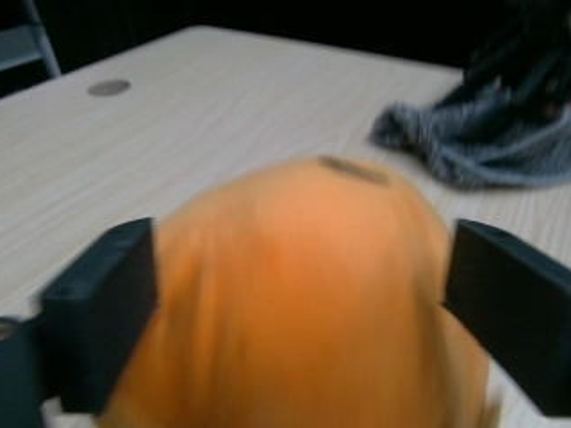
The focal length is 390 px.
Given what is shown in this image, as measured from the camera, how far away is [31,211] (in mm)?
278

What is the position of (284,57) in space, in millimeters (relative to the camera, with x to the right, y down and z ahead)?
(-2, -206, 511)

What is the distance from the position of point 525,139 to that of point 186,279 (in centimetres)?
30.1

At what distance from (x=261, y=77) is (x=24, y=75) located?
1.879m

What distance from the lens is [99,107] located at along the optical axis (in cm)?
40.6

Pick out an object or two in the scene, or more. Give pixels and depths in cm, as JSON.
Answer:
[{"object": "ball", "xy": [300, 295], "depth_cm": 8.3}, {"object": "grey cloth", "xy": [495, 143], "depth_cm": 31.1}]

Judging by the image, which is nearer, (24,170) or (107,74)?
(24,170)

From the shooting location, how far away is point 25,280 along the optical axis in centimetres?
22.8

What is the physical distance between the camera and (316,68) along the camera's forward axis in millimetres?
481

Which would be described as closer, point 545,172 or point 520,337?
point 520,337

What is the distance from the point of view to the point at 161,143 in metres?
0.350

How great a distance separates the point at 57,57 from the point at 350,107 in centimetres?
198.2

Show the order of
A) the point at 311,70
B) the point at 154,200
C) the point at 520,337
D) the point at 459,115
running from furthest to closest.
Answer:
the point at 311,70 → the point at 459,115 → the point at 154,200 → the point at 520,337

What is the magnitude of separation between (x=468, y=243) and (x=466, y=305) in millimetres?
13

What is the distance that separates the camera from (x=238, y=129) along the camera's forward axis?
0.367m

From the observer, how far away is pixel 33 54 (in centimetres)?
177.3

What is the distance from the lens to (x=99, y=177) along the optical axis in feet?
1.017

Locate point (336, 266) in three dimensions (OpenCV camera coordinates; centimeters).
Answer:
(1.1, 1.2, 8.5)
